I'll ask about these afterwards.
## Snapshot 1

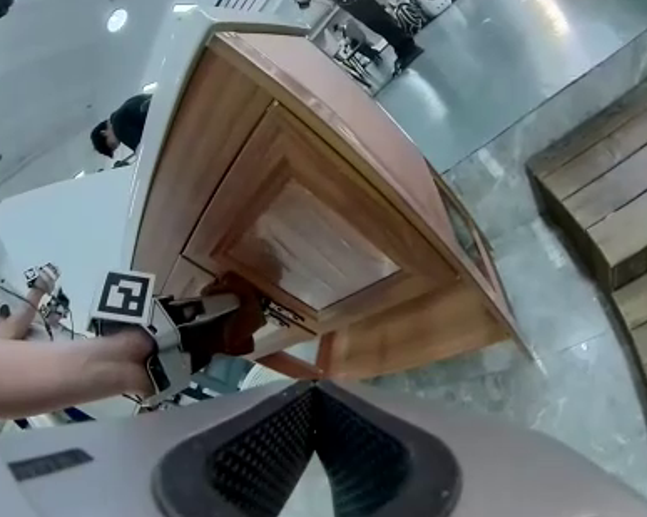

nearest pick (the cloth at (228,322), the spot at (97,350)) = The spot at (97,350)
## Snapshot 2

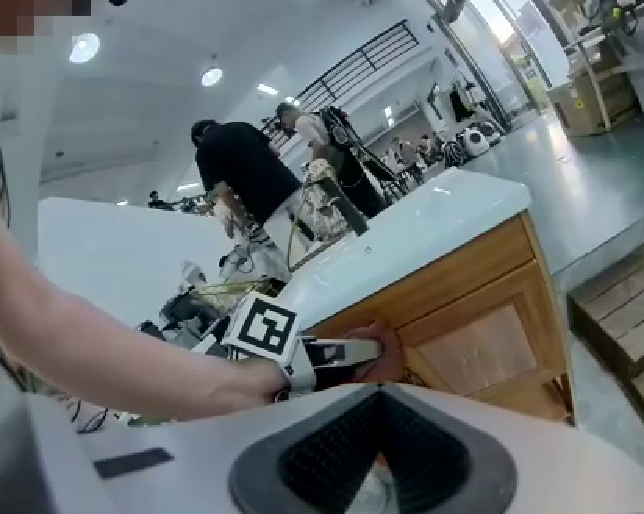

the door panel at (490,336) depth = 28.0 centimetres
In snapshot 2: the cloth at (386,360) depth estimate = 30.0 centimetres
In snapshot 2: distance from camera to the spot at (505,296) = 24.6 centimetres
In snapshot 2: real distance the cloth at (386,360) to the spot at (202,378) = 22.8 centimetres
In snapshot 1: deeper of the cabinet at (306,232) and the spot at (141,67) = The spot at (141,67)
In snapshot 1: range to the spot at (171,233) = 31.0 centimetres
